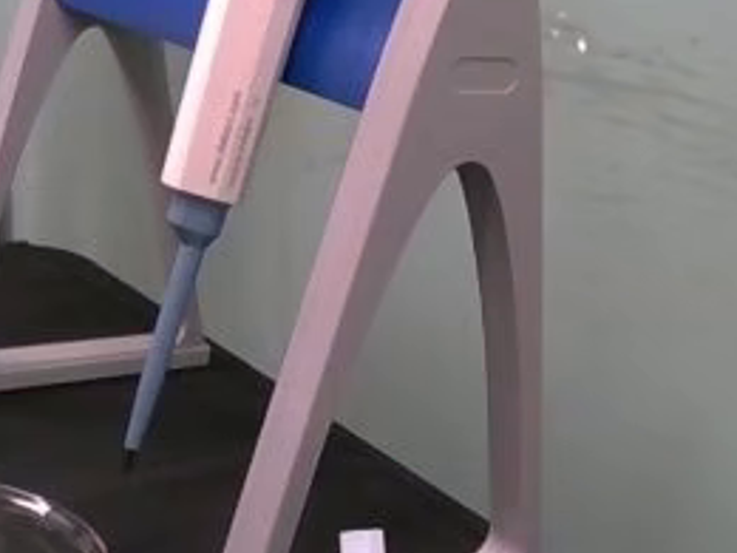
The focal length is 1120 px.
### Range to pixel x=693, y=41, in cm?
72.9

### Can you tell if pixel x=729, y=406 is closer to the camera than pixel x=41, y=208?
Yes.

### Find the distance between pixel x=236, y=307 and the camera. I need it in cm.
119.3

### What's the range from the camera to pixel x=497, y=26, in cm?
36.1

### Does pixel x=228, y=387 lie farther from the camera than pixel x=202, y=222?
Yes.

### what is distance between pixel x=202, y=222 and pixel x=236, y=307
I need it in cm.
79.1

